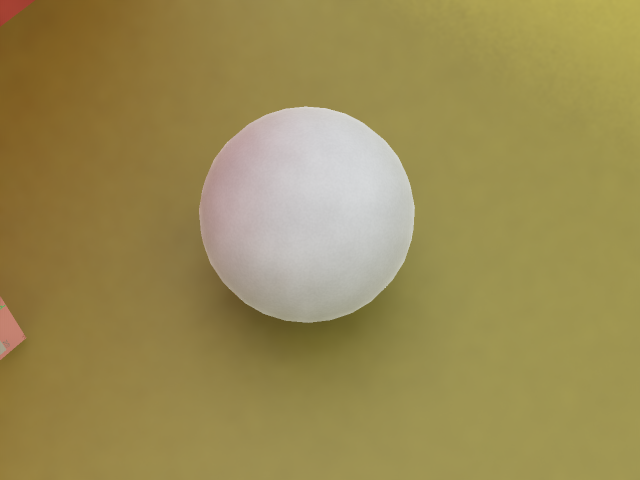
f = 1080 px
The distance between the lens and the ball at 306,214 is 31.0 cm.
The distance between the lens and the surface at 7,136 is 39.7 cm.
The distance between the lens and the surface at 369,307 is 36.7 cm.
